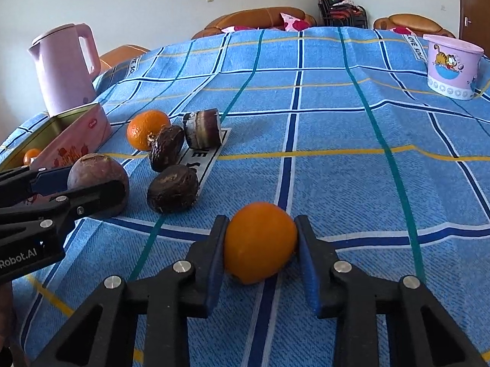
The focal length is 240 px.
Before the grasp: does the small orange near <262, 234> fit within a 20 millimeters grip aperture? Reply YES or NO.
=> NO
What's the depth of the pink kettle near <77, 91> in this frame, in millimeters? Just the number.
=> 390
